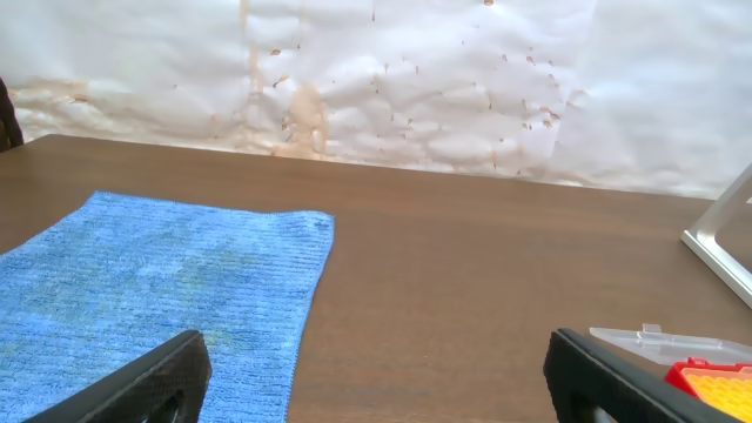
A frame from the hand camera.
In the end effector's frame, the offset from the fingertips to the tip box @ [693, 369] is 199 mm to the right, 121 mm down and 112 mm forward.
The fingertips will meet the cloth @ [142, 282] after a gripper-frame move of 219 mm to the left, 136 mm down and 195 mm forward.
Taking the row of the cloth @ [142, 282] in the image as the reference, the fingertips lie below it.
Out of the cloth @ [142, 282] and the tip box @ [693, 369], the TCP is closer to the tip box.
